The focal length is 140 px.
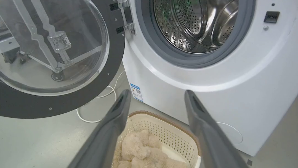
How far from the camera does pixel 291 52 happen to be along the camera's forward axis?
243 millimetres

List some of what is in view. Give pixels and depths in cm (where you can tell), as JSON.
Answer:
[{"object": "door", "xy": [112, 59], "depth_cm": 49.8}, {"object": "steel drum", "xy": [195, 18], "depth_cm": 69.5}, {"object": "white cable", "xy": [92, 122]}]

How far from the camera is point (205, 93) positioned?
435 mm

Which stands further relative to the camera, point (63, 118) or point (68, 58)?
point (63, 118)

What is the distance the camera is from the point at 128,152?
47.0 centimetres

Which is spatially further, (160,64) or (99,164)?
(160,64)

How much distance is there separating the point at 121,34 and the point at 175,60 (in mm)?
218

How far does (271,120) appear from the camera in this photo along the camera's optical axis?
34.0 cm

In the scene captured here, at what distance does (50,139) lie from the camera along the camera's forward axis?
2.296ft

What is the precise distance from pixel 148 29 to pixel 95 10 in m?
0.18

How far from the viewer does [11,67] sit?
0.33 metres

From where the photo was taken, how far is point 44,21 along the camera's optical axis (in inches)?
13.25

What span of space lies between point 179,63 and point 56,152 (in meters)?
0.69

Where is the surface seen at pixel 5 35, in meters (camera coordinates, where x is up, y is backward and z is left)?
(0.113, -0.306, 0.331)

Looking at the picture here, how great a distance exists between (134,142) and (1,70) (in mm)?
407

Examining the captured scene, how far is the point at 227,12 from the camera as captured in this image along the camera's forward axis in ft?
1.97

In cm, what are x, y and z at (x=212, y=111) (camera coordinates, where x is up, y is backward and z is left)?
(-9.4, -45.7, -21.8)

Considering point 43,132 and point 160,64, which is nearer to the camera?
point 160,64
